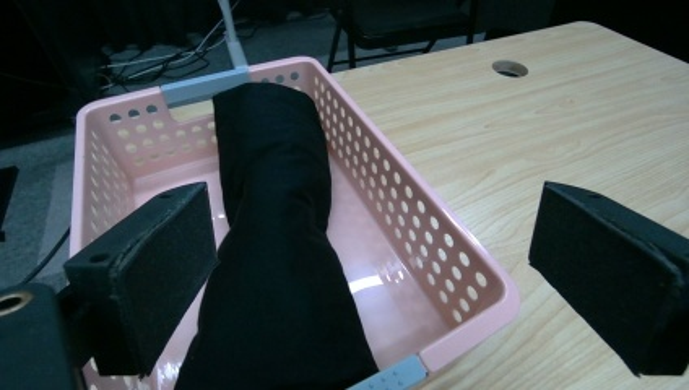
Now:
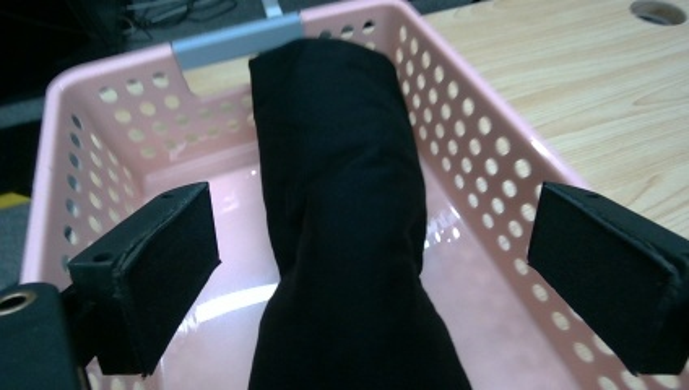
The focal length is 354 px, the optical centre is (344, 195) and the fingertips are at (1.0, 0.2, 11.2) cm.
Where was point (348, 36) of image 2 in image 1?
[281, 82]
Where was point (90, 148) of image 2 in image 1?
[101, 156]
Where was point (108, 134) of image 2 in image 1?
[112, 146]
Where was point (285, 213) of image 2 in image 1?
[233, 190]
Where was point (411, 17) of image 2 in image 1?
[320, 69]
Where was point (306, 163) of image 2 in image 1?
[246, 155]
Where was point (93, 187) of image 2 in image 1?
[103, 184]
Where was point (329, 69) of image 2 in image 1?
[265, 100]
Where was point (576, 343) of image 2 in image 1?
[427, 274]
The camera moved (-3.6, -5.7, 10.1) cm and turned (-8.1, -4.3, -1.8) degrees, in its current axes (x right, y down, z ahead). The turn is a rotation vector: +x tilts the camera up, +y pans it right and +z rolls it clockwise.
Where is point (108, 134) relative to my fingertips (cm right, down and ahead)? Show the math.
Same point in image 1: (112, 146)
Lens distortion: small
Corrected for the turn = (112, 146) rotated by (8.1, 4.3, 1.8) degrees = (144, 90)
Parallax in y = 90 − 134 = -44 px
Pixels from centre = 90 − 195 = -105 px
Depth = (focal length × move down − pixels from centre × move ahead) / parallax = (354 × (-5.7) − (-105) × 10.1) / (-44) = (-2017.8 − (-1060.5)) / (-44) = -957.3 / (-44) = 21.8 cm
Right of the camera ≈ -14.7 cm
Down from the camera ≈ -3.8 cm
From the fingertips = (right, down, depth) − fingertips = (-14.7, -3.8, 21.8) − (1.0, 0.2, 11.2) = (-15.7, -4.0, 10.6) cm
Would closing now pinch that exact spot? no
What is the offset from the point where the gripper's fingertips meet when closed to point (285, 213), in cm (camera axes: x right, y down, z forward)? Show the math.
Same point in image 1: (233, 190)
Lens distortion: small
Corrected for the turn = (233, 190) rotated by (8.1, 4.3, 1.8) degrees = (261, 137)
Parallax in y = 137 − 213 = -76 px
Pixels from centre = 137 − 195 = -58 px
Depth = (focal length × move down − pixels from centre × move ahead) / parallax = (354 × (-5.7) − (-58) × 10.1) / (-76) = (-2017.8 − (-585.8)) / (-76) = -1432 / (-76) = 18.8 cm
Right of the camera = (x − centre x) × depth / focal length = (285 − 344) × 18.8 / 354 = -3.1 cm
Down from the camera = (y − centre y) × depth / focal length = (213 − 195) × 18.8 / 354 = 1.0 cm
From the fingertips = (right, down, depth) − fingertips = (-3.1, 1.0, 18.8) − (1.0, 0.2, 11.2) = (-4.1, 0.8, 7.6) cm
Would closing now pinch that exact spot? no
